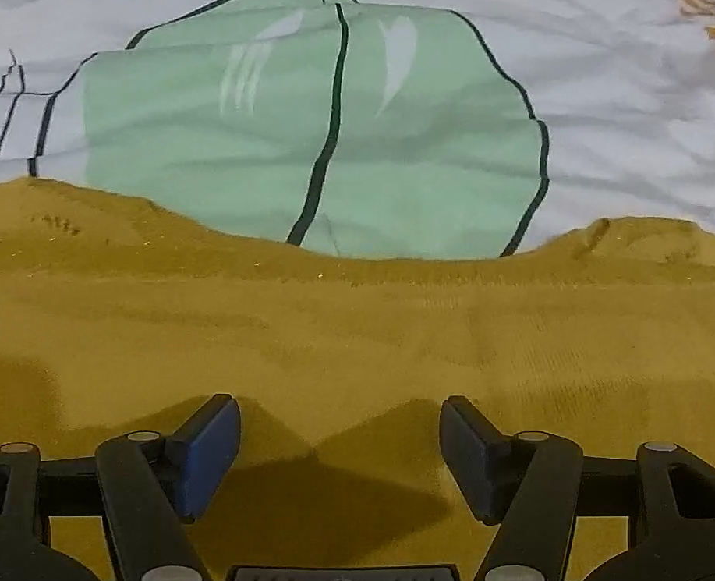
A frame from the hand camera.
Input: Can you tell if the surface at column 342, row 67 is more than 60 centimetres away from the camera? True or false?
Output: False
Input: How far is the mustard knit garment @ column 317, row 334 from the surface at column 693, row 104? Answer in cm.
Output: 32.1
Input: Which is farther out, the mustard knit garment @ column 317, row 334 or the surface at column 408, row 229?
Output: surface at column 408, row 229
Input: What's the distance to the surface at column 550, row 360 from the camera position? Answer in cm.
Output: 18.4
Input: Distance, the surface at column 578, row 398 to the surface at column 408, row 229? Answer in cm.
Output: 9.1
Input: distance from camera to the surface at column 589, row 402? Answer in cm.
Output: 17.5
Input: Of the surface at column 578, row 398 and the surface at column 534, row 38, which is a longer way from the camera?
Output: surface at column 534, row 38
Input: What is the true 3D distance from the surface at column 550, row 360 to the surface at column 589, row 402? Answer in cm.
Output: 2.0
